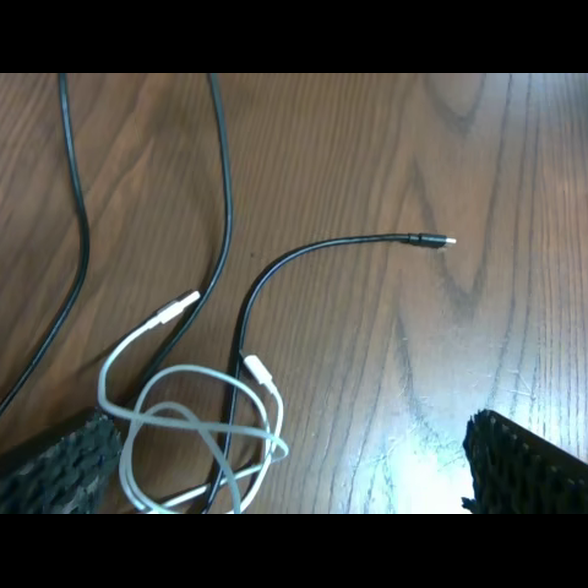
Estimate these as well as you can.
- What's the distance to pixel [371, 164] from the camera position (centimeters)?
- Close to 28.2 cm.
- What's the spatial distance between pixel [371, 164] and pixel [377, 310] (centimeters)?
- Close to 10.6 cm.
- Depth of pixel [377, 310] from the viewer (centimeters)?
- Approximately 25.3 cm.
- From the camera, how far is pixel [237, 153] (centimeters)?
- I'd estimate 27.3 cm.
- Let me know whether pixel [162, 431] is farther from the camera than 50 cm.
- No
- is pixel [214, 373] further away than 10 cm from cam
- Yes
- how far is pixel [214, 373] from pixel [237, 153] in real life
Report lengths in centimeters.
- It comes to 14.9 cm.
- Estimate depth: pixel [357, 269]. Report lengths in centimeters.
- About 25.9 cm.
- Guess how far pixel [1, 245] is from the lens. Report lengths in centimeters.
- Roughly 23.8 cm.
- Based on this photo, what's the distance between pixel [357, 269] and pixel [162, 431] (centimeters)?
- Estimated: 15.2 cm.
